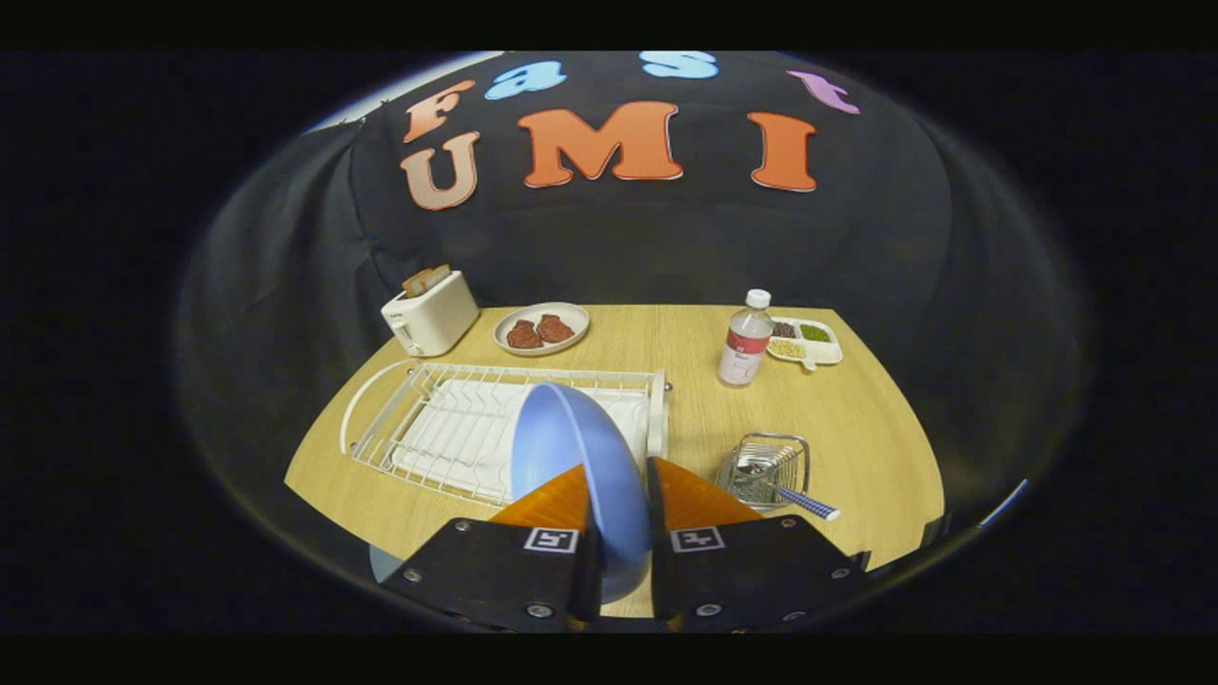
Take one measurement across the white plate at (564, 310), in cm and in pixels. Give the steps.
Real size ≈ 20.0 cm
Edge pixels: (496, 340), (589, 317)
Apparent size = √((589 - 496)² + (340 - 317)²) = 96 px
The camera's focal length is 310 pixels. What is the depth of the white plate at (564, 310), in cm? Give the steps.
Distance = focal length × real size / apparent size = 310 × 20.0 / 96 = 64.6 cm
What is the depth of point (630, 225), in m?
0.600
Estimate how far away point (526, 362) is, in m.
0.556
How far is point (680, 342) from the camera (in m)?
0.575
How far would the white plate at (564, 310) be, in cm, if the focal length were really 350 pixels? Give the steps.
Distance = focal length × real size / apparent size = 350 × 20.0 / 96 = 72.9 cm
